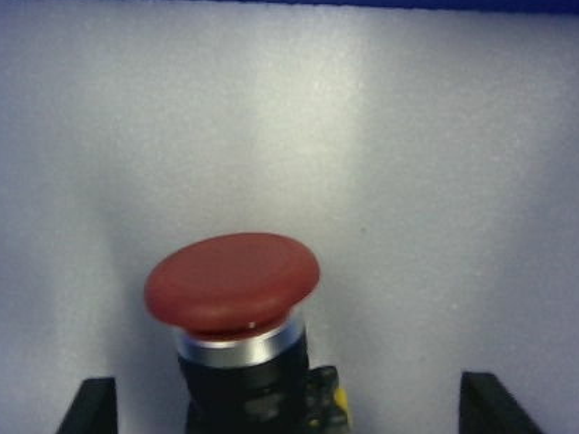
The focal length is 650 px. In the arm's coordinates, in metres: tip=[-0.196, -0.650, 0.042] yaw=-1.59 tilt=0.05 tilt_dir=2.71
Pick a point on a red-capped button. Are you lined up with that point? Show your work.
Red-capped button: at (236, 283)
Spot straight below the gripper: (287, 403)
Gap right in the picture ≈ -0.012 m
Gap up in the picture ≈ 0.035 m
Picture right, in the arm's axes = (cos(yaw), sin(yaw)) = (cos(-1.59), sin(-1.59)) = (-0.019, -1.000)
Picture up, in the arm's axes = (-sin(yaw), cos(yaw)) = (1.000, -0.019)
Move = gap right * picture right + gap up * picture up = -0.012 * (-0.019, -1.000) + 0.035 * (1.000, -0.019) = (0.035, 0.011) m
Target = tip + move = (-0.196, -0.650) + (0.035, 0.011) = (-0.161, -0.639) m
Distance to move = sqrt(0.035^2 + 0.011^2) = 0.037 m
Lined up (within 0.02 m)? 0.037 >= 0.02, so no
